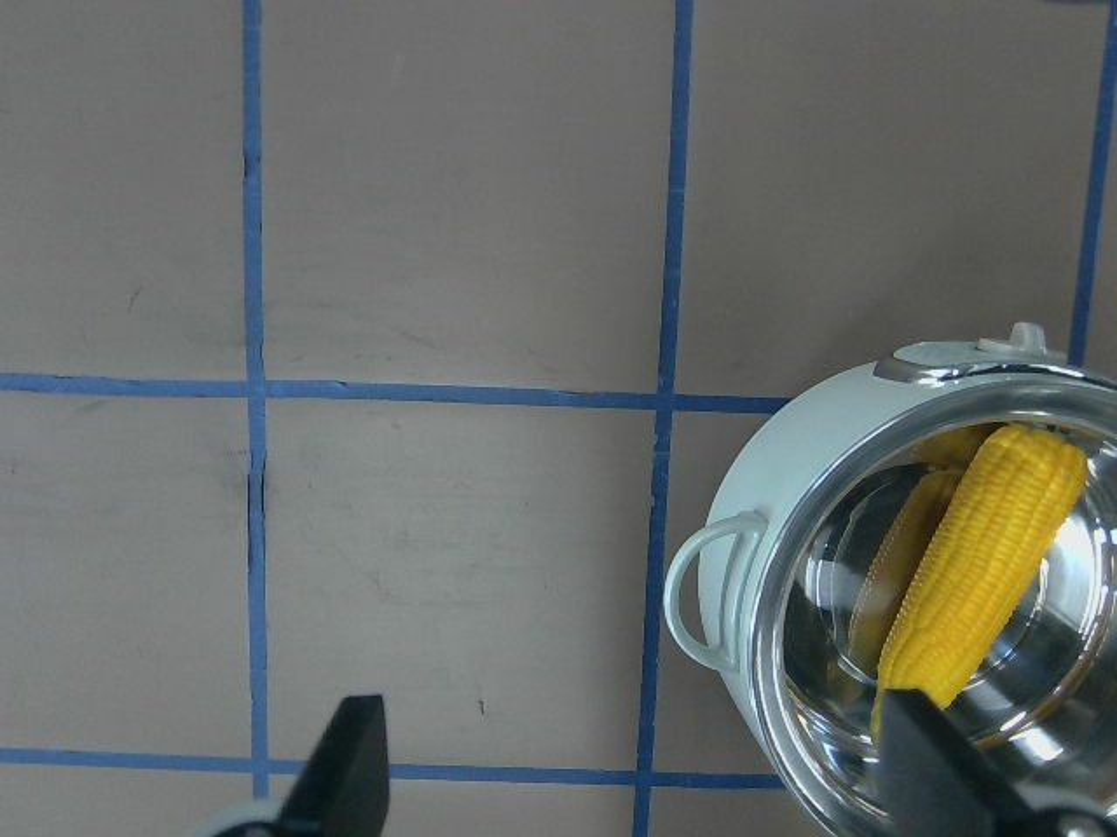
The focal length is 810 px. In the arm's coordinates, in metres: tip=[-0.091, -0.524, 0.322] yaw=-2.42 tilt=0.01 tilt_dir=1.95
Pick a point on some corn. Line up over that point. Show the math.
Corn: at (1018, 492)
Spot straight below the gripper: (586, 454)
Error right in the image: about 0.206 m
Error up in the image: about -0.005 m
Image right, in the arm's axes = (cos(yaw), sin(yaw)) = (cos(-2.42), sin(-2.42)) = (-0.751, -0.661)
Image up, in the arm's axes = (-sin(yaw), cos(yaw)) = (0.661, -0.751)
Move = error right * image right + error up * image up = 0.206 * (-0.751, -0.661) + (-0.005) * (0.661, -0.751) = (-0.158, -0.132) m
New position = tip + move = (-0.091, -0.524) + (-0.158, -0.132) = (-0.249, -0.656) m
Distance to move = sqrt((-0.158)^2 + (-0.132)^2) = 0.206 m
Lined up before the move (within 0.02 m)? 0.206 >= 0.02, so no
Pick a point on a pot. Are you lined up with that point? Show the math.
Pot: at (808, 501)
Spot straight below the gripper: (586, 454)
Error right in the image: about 0.091 m
Error up in the image: about 0.002 m
Image right, in the arm's axes = (cos(yaw), sin(yaw)) = (cos(-2.42), sin(-2.42)) = (-0.751, -0.661)
Image up, in the arm's axes = (-sin(yaw), cos(yaw)) = (0.661, -0.751)
Move = error right * image right + error up * image up = 0.091 * (-0.751, -0.661) + 0.002 * (0.661, -0.751) = (-0.067, -0.062) m
New position = tip + move = (-0.091, -0.524) + (-0.067, -0.062) = (-0.158, -0.586) m
Distance to move = sqrt((-0.067)^2 + (-0.062)^2) = 0.091 m
Lined up (within 0.02 m)? 0.091 >= 0.02, so no
